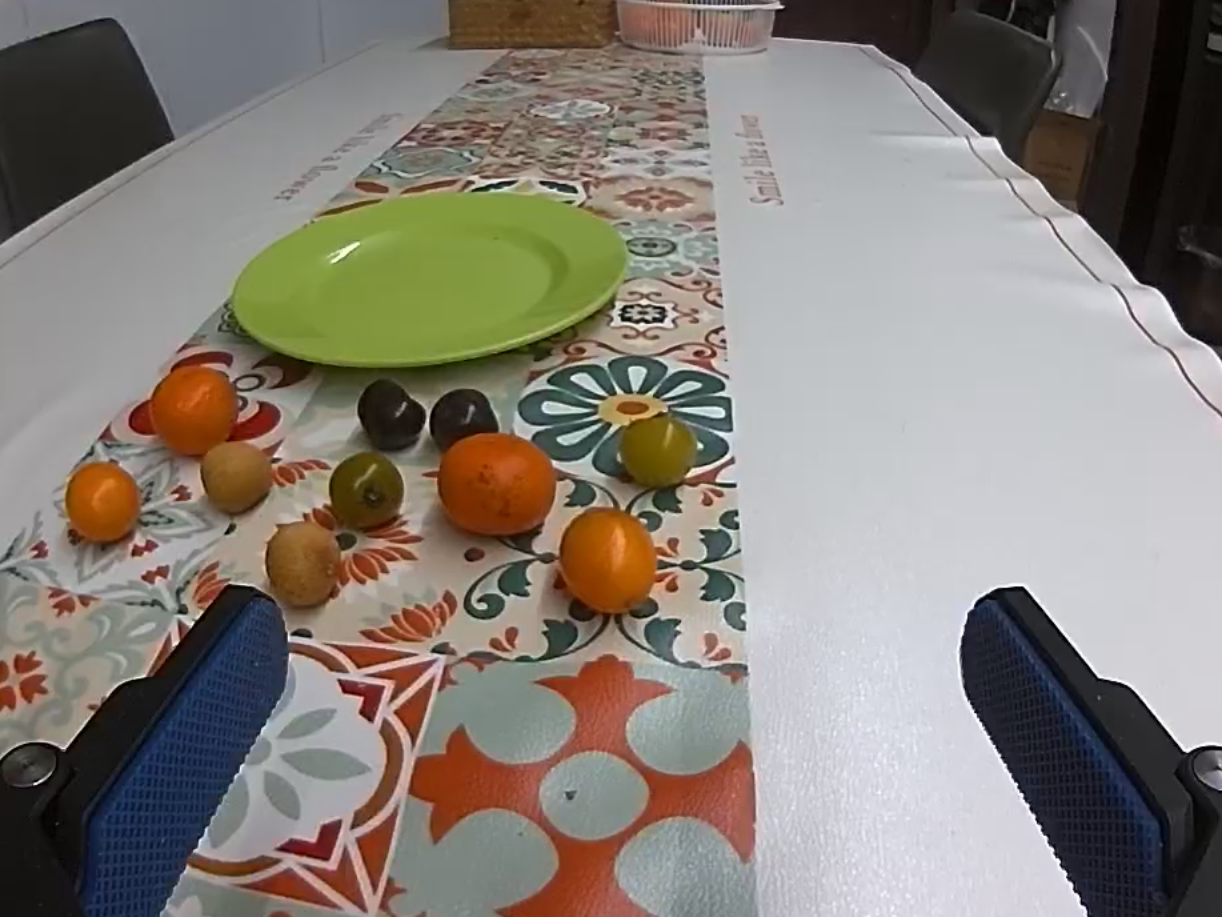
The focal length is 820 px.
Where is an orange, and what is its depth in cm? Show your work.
Pixel: (497, 479)
Edge pixels: (437, 484), (555, 484)
Apparent size = 555 − 437 = 118 px
True size ≈ 4.0 cm
Depth = focal length × true size ÷ apparent size = 820 × 4.0 ÷ 118 = 27.8 cm
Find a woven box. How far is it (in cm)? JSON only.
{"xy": [491, 16], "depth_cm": 120.3}
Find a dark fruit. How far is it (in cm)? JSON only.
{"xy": [387, 413], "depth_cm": 32.2}
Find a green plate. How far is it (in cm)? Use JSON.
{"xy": [416, 280], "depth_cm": 45.8}
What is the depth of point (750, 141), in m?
0.736
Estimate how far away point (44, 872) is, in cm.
4.6
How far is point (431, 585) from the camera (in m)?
0.265
